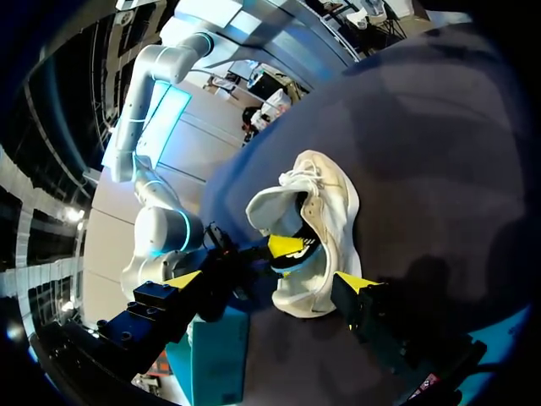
Query: Point (268, 74) and point (319, 331): which is further from the camera?
Result: Looks like point (268, 74).
Query: Tell me the distance from the viewpoint to point (245, 251). In cm, please.
Result: That's 21.8 cm.
Query: Give me the range from the camera to point (312, 134). In cm, please.
Result: Point (312, 134) sits about 41.7 cm away.
Query: Tell me how far into the scene point (292, 181) sits, measured from the camera. In cm, please.
Result: 24.9 cm, roughly.
Query: Say the depth of point (322, 144). In cm, please.
Result: Approximately 37.6 cm.
